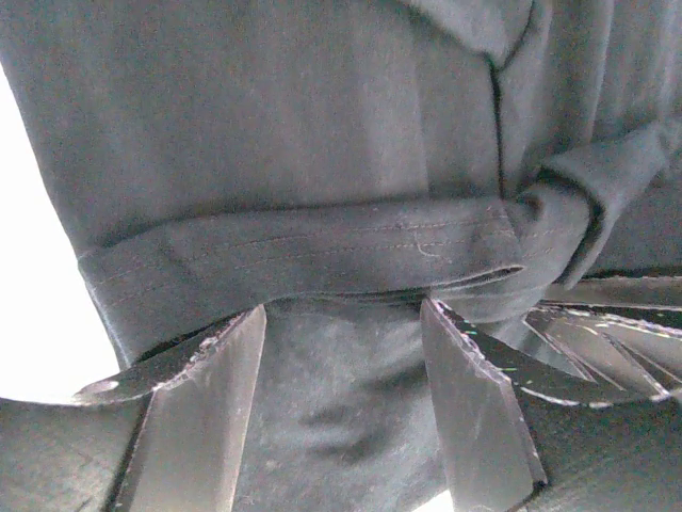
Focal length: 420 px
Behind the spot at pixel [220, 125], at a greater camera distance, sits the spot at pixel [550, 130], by 4.6 cm.
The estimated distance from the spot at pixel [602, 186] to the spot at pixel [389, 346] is 9.7 cm.
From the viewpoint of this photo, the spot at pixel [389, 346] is 15.9 cm away.
